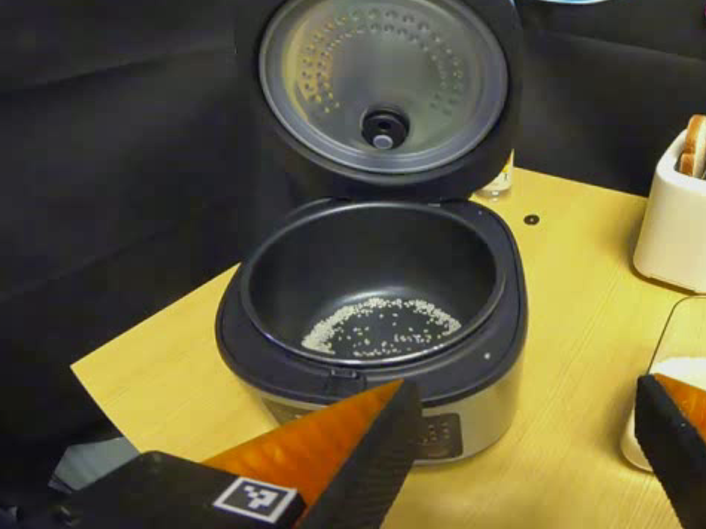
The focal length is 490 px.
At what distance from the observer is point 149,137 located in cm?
85.8

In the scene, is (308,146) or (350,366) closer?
(350,366)

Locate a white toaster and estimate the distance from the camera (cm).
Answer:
[699,213], 38.1 cm

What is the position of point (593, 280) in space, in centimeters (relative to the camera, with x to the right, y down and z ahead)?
(28.2, 2.9, 51.5)

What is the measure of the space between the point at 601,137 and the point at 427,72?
47.1 cm

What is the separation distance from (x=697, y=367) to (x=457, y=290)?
24.7cm

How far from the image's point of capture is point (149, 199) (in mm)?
911

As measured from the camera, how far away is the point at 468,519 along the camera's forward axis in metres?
0.313

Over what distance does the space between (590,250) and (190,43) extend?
846mm

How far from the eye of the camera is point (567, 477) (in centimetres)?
32.1

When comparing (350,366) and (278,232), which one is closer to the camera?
(350,366)

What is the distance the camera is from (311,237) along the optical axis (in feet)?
1.402

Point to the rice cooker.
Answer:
(376, 354)

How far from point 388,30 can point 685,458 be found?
1.106 ft

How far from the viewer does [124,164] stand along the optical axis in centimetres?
84.0

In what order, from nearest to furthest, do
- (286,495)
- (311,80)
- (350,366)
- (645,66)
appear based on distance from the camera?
(286,495) → (350,366) → (311,80) → (645,66)

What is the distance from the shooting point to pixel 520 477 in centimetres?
33.3

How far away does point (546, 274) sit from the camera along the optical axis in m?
0.544

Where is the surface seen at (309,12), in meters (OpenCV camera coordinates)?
(-0.046, -0.201, 0.305)
